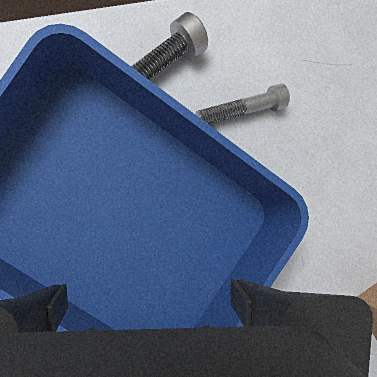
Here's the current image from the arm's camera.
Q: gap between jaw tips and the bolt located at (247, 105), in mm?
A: 246 millimetres
